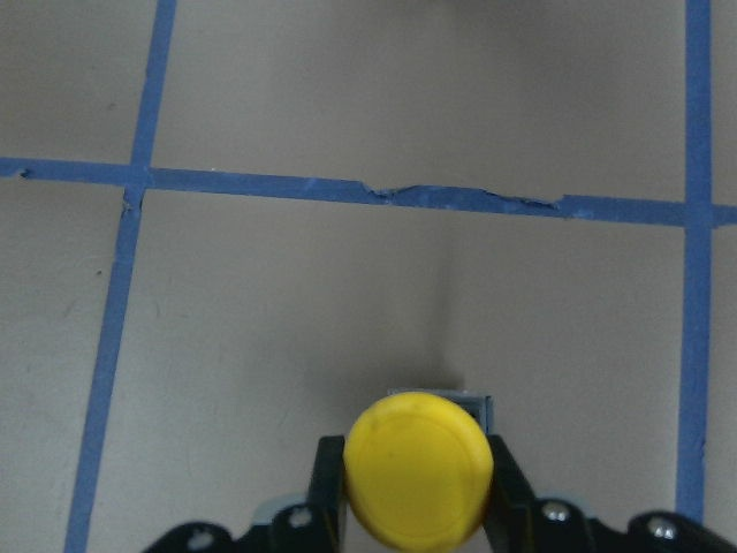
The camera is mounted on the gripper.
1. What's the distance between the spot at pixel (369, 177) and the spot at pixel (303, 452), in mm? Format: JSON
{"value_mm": 118}
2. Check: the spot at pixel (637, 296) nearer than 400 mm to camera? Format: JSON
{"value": true}
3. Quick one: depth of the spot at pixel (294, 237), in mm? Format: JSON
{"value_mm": 231}
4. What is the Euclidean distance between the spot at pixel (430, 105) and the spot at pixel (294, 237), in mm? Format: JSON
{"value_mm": 82}
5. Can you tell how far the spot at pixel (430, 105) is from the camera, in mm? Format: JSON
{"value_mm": 231}
